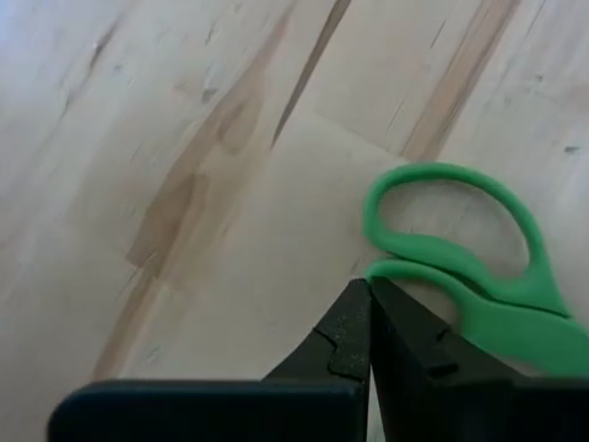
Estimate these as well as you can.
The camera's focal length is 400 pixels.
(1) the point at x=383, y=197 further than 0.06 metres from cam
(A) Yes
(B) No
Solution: A
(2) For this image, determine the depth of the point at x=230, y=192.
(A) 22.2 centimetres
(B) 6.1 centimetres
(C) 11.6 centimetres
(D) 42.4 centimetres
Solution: C
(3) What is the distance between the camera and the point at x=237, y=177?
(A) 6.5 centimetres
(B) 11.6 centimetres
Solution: B
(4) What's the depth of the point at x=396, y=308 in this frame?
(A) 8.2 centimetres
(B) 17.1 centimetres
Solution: A
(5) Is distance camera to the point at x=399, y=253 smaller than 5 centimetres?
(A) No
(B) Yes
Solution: A
